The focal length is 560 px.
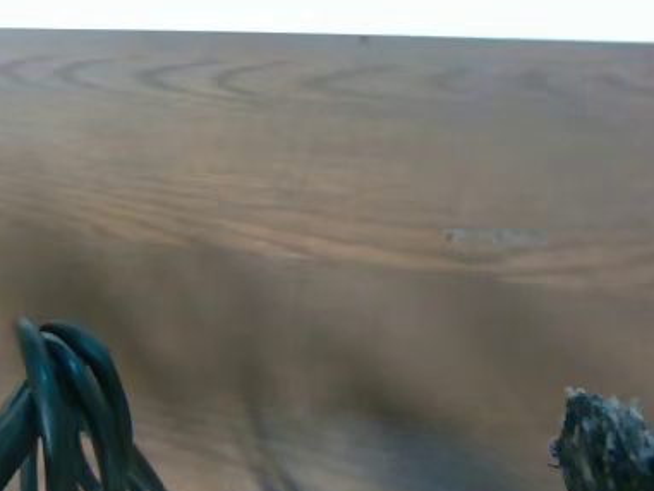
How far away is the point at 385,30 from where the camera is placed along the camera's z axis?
666 millimetres

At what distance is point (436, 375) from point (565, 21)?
1.463ft

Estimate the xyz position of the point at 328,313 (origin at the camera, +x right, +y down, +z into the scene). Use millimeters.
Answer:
(0, 51, 423)

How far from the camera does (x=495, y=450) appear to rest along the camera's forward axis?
1.165ft

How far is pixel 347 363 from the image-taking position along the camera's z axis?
1.299 ft

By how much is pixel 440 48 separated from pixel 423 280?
0.326 metres

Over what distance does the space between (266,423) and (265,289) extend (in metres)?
0.110

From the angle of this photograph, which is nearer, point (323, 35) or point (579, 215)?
point (579, 215)

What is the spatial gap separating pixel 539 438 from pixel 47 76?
25.33 inches

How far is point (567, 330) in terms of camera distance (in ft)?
1.346

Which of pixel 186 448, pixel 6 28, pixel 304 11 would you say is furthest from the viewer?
pixel 6 28

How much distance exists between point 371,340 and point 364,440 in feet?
0.243

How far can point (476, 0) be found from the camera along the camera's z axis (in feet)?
2.057

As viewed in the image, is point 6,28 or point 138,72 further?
point 6,28

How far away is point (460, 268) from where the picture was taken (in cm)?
44.7

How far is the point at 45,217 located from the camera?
0.496 metres

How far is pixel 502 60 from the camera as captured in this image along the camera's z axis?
62.6cm

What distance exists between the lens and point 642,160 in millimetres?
520

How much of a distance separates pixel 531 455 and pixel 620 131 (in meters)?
0.334

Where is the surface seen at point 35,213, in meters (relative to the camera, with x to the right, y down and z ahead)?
(-0.276, -0.030, 0.500)

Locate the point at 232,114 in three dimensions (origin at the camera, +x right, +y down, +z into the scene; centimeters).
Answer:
(-10.0, -13.8, 58.4)

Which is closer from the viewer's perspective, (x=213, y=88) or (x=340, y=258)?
(x=340, y=258)

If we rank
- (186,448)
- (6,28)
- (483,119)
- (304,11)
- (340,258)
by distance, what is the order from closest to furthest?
1. (186,448)
2. (340,258)
3. (483,119)
4. (304,11)
5. (6,28)
